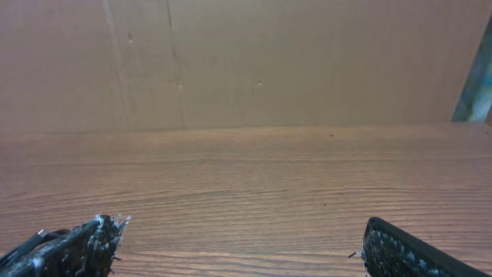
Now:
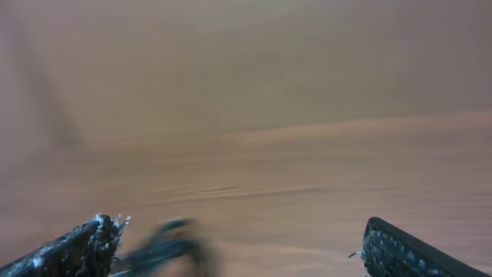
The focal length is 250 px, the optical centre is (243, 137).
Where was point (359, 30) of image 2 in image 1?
[270, 42]
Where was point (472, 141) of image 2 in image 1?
[350, 146]
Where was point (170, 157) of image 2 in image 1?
[64, 156]
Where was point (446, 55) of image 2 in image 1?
[336, 74]
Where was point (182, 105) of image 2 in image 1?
[84, 98]
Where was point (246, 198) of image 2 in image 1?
[151, 200]
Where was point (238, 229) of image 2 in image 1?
[140, 234]
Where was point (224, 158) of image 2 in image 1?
[131, 159]
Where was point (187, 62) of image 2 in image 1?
[93, 50]
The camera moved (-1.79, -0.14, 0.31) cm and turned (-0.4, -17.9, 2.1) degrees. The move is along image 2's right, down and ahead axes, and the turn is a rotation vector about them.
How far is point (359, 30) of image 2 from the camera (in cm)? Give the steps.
Same point in image 1: (270, 42)
Lens distortion: small
With the camera's turn undone = (270, 42) rotated by (0.4, 17.9, -2.1) degrees = (351, 29)
Disparity in x = 351 - 359 = -8 px, too small to triangulate
Depth by eye ≈ 50.8 cm
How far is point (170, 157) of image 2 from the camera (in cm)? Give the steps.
Same point in image 1: (64, 156)
Lens distortion: small
With the camera's turn undone = (64, 156) rotated by (0.4, 17.9, -2.1) degrees = (164, 156)
Disparity in x = 164 - 170 = -6 px, too small to triangulate
Depth by eye ≈ 63.1 cm
